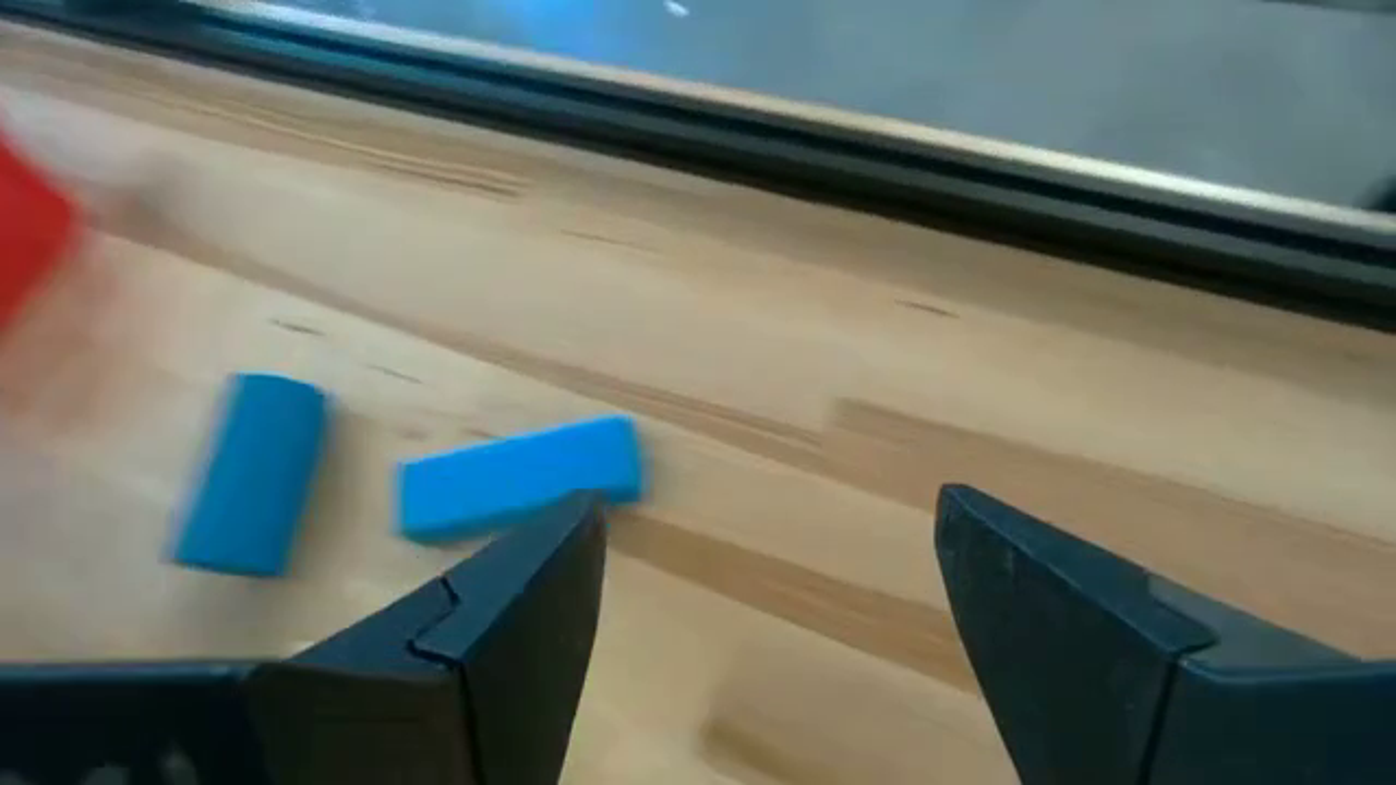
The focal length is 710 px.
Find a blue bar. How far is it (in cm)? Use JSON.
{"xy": [520, 478], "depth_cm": 21.9}
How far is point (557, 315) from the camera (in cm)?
25.8
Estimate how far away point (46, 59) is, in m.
0.368
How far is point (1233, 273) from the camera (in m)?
0.219
